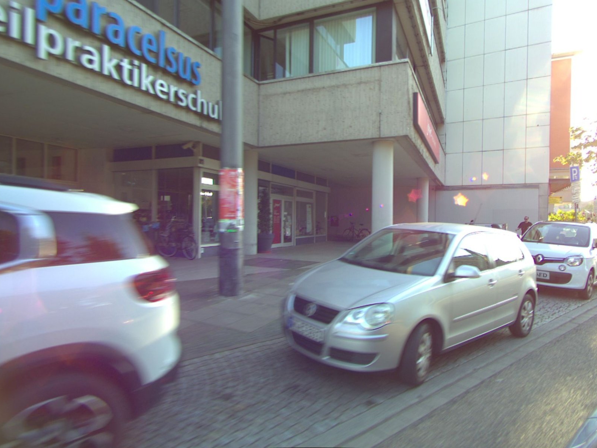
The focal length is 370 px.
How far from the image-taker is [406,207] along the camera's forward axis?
2457cm

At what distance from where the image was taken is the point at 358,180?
882 inches

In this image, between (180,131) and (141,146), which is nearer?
(180,131)

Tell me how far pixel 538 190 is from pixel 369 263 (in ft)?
68.5

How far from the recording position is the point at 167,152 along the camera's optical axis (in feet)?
39.2

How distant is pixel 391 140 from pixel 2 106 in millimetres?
9340

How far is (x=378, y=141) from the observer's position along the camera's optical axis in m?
10.6

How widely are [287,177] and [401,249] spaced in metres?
11.5

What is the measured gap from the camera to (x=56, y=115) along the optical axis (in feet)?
29.0

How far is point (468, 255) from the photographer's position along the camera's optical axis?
15.3 feet

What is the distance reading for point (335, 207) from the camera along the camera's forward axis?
2734cm

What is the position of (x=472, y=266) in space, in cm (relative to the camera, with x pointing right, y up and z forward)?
(224, -53, 468)

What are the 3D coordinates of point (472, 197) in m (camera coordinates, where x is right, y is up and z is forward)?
(11.21, 1.65, 23.27)

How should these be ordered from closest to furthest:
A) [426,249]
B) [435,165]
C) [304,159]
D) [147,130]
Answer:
[426,249] < [147,130] < [304,159] < [435,165]

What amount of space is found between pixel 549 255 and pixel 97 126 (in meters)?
11.2

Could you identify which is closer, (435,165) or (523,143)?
(435,165)

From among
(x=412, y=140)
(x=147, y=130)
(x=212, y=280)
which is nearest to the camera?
(x=212, y=280)

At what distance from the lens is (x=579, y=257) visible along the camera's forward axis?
7310 millimetres

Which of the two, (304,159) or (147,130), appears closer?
(147,130)

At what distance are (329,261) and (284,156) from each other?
9969mm

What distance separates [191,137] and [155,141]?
55.8 inches

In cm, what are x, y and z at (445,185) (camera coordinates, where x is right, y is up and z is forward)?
(953, 240, 2350)

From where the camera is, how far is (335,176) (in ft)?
67.4
